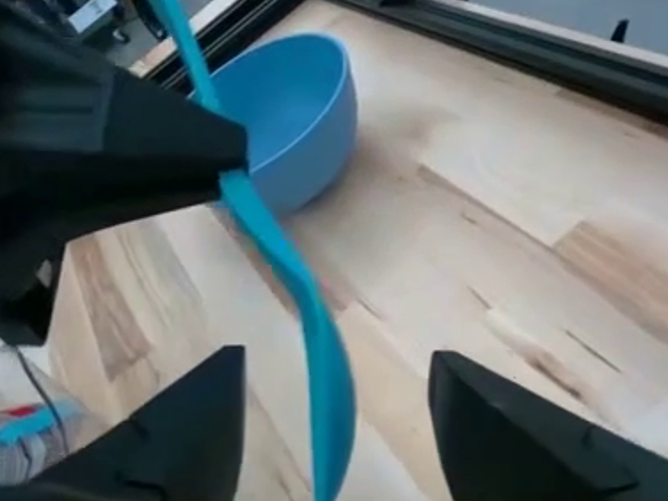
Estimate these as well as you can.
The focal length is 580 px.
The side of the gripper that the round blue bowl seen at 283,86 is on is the left.
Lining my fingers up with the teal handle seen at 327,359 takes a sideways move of 0.002 metres left.
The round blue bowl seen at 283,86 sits 0.450 metres from the camera.
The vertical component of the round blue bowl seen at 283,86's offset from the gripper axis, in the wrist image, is 0.035 metres up.
